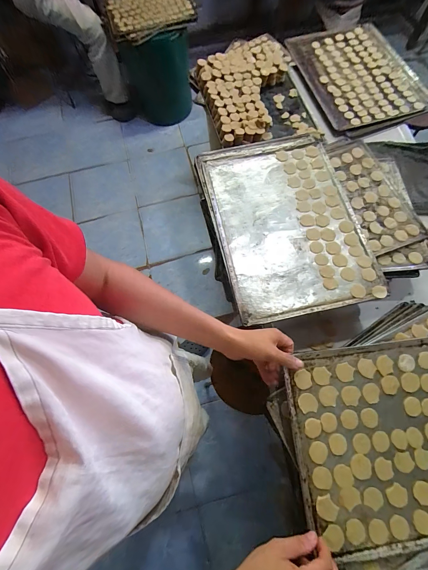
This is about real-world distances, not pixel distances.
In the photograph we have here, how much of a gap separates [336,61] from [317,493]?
1307 mm

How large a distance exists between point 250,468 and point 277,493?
142 millimetres

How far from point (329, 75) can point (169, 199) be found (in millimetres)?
1068

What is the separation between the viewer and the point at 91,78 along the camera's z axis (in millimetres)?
1788

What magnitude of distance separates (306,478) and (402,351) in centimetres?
29.7

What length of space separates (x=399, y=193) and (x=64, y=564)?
905mm

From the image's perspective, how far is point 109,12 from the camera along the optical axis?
140.1 centimetres

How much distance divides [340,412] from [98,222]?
169.1 cm

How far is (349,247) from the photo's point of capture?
0.626 m

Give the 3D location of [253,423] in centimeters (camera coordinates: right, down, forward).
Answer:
(18.8, 66.9, 129.8)

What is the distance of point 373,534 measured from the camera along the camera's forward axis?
0.445m

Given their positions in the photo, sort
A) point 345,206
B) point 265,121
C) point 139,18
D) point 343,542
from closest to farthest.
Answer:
point 343,542
point 345,206
point 265,121
point 139,18

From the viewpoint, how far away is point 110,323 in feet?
0.973

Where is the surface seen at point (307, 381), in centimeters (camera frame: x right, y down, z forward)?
(17.3, 17.7, 49.6)

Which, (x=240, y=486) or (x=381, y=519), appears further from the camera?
(x=240, y=486)

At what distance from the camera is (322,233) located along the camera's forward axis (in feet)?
2.119

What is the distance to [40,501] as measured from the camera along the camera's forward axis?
0.193 m

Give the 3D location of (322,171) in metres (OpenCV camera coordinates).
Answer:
(0.284, -0.298, 0.703)

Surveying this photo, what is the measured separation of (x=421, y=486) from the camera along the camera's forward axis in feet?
1.531

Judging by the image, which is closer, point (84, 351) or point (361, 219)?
point (84, 351)

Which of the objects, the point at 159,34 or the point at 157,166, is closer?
the point at 159,34

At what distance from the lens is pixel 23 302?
0.202 m

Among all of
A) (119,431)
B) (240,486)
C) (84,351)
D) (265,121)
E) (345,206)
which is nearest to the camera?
(84,351)
